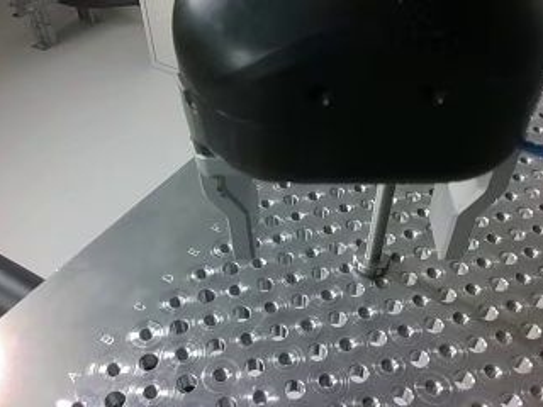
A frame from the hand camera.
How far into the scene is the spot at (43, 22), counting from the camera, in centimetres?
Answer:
Depth: 181.7 cm.
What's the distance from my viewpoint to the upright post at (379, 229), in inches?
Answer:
9.6 in from the camera.
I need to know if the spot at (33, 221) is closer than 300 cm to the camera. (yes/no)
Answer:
Yes
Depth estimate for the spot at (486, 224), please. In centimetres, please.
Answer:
Depth: 28.8 cm.
